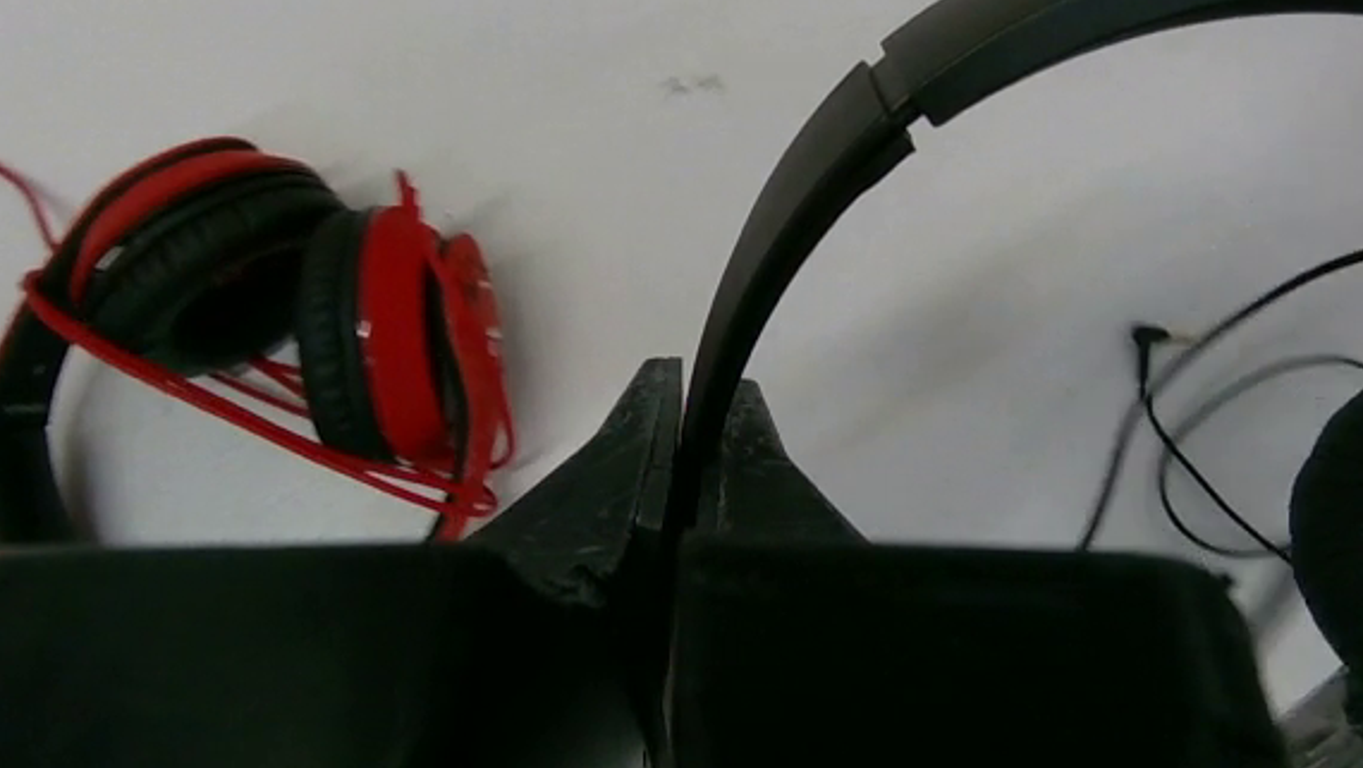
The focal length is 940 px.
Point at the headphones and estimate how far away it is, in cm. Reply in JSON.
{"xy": [218, 252], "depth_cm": 28.6}
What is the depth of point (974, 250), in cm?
38.7
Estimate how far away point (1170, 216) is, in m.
0.398
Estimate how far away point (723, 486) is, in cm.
9.6
